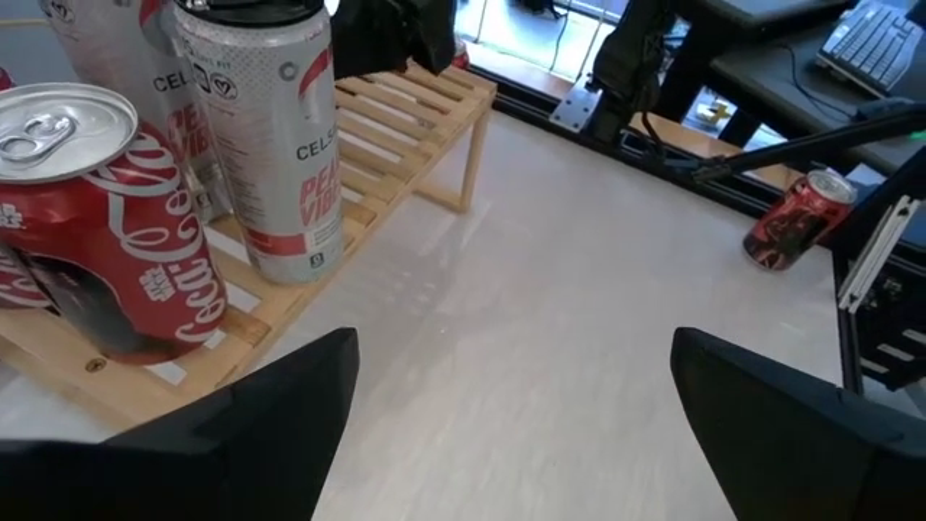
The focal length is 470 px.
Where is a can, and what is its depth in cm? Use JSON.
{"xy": [102, 229], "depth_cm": 16.1}
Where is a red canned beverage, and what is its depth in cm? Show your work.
Pixel: (812, 207)
Edges: (780, 200), (818, 237)
Size in pixels = sqrt((818 - 780)**2 + (237 - 200)**2) = 53 px
Real size ~ 6.0 cm
Distance from the camera = focal length * real size / size in pixels = 470 * 6.0 / 53 = 53.2 cm
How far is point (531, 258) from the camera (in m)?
0.553
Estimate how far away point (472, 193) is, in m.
0.606
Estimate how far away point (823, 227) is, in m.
0.536
